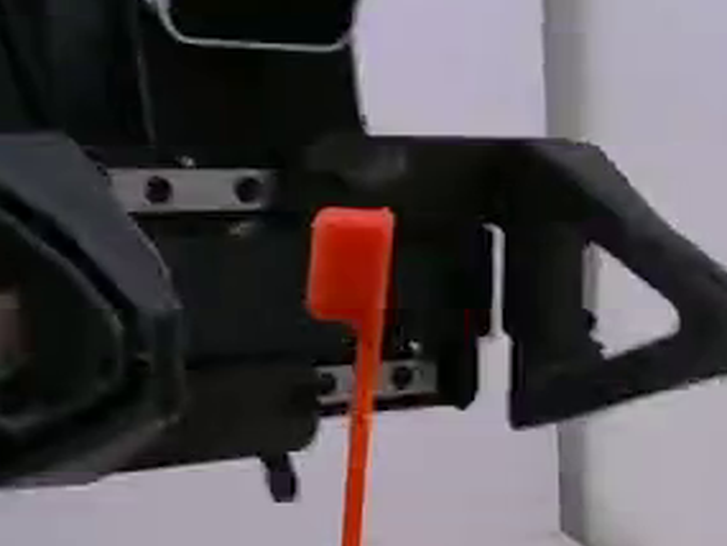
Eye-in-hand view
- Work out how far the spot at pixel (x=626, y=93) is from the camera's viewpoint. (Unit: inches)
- The depth is 34.0 inches.
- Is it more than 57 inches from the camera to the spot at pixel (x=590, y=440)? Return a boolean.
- False
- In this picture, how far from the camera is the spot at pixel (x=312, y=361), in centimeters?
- I'd estimate 22.4 centimeters.
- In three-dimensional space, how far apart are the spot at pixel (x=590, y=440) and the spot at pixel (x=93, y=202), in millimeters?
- My estimate is 870 millimeters.
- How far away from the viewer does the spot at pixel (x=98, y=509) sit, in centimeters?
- Roughly 84.8 centimeters.
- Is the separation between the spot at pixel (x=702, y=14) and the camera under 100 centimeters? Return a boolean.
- True
